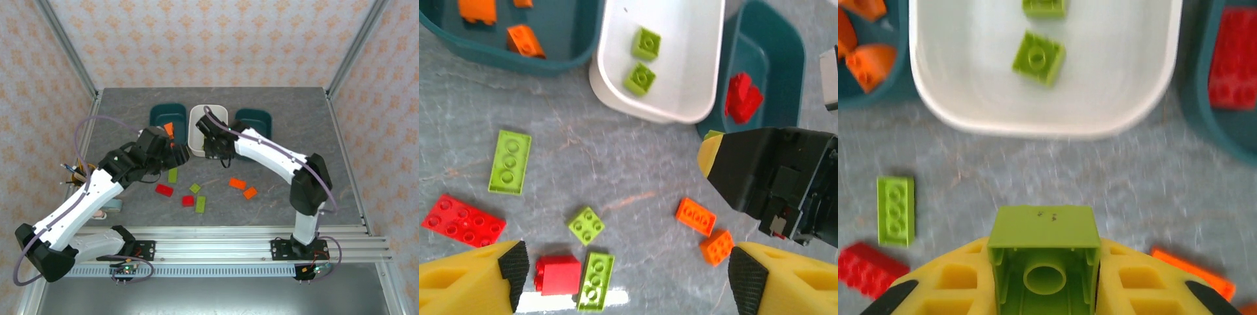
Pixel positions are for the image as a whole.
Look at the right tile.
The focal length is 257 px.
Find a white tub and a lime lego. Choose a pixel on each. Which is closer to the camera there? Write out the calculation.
White tub: at (955, 59), depth ≈ 20.2 cm
Lime lego: at (1044, 226), depth ≈ 7.8 cm
Depths: 7.8 < 20.2
Closer: lime lego
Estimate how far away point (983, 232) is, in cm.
23.8
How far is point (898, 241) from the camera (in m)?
0.242
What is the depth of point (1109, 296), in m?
0.056
